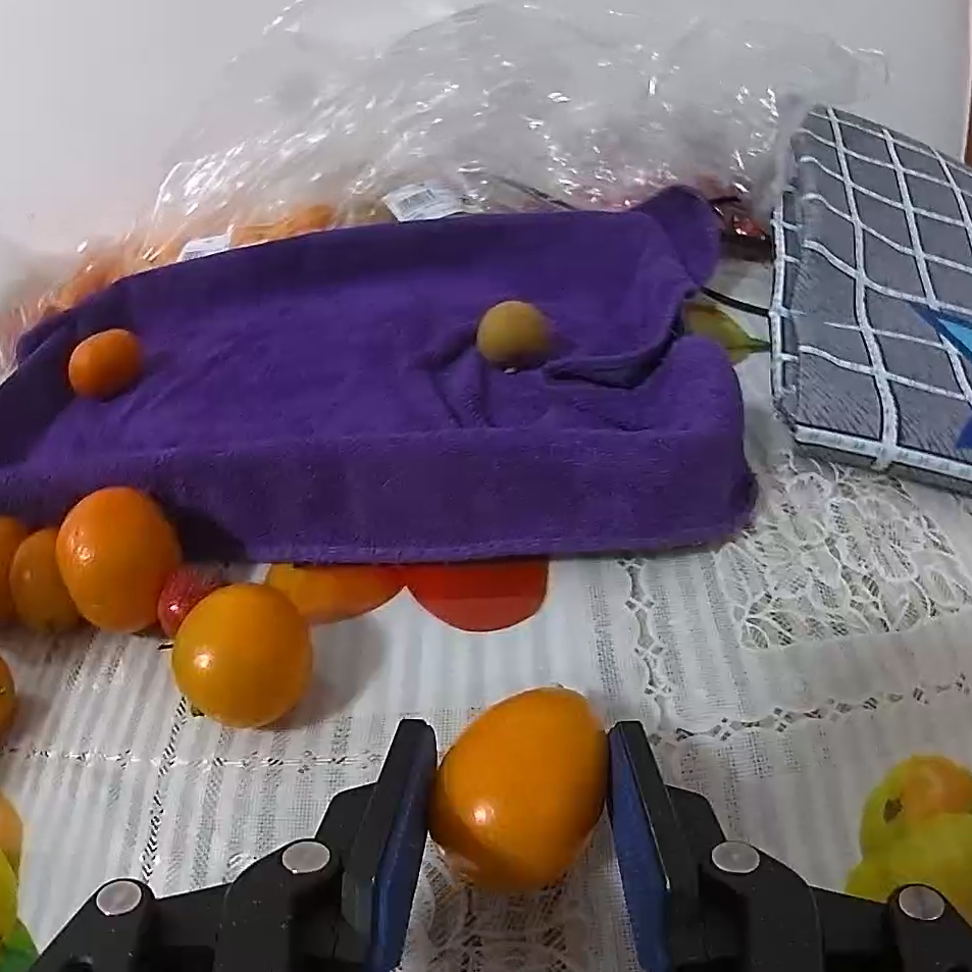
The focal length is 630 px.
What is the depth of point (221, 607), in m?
0.13
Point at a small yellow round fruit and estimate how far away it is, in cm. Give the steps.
Location: (516, 334)
Edges: (476, 334), (551, 334)
Size in pixels = 551 - 476 = 75 px
Physical size ≈ 2.8 cm
Depth = focal length * physical size / size in pixels = 630 * 2.8 / 75 = 23.5 cm
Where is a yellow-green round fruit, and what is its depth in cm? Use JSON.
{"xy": [918, 788], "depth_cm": 11.8}
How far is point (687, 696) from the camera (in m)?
0.14
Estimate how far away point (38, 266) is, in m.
0.33
